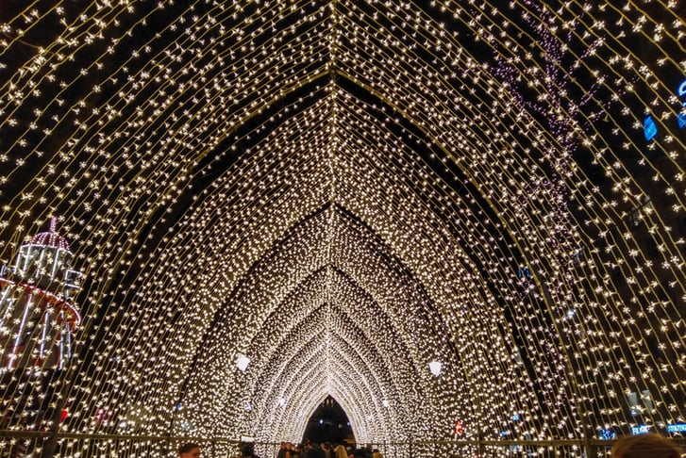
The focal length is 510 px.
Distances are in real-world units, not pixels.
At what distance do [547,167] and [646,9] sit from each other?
4.68m

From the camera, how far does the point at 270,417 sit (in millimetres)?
23078

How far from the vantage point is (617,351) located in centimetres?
1988

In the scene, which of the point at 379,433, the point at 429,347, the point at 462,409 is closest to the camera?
the point at 462,409

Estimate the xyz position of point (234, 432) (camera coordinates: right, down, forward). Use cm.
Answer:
(-342, 640, 1605)

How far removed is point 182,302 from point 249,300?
4209 millimetres

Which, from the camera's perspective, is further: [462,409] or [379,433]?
[379,433]

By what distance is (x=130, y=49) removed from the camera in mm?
8750

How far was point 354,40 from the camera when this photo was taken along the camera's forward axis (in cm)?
690

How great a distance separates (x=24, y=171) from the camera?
8.96 m

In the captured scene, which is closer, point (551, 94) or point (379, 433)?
point (551, 94)

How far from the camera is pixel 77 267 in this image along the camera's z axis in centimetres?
1390

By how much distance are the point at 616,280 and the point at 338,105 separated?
16.5 metres

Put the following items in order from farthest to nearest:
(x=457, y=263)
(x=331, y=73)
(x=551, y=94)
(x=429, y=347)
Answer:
(x=429, y=347) → (x=457, y=263) → (x=331, y=73) → (x=551, y=94)

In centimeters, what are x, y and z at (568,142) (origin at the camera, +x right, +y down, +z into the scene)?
(644, -247, 1455)

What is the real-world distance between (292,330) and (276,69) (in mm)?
14082

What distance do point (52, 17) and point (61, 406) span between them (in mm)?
5217

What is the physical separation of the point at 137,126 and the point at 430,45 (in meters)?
3.84

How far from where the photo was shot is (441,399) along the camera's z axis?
13.7 metres

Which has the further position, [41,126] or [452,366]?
[452,366]

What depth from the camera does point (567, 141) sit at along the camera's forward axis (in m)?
14.1

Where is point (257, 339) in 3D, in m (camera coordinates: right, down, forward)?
(-2.86, 3.70, 17.00)

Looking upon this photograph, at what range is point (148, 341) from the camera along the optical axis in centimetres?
898
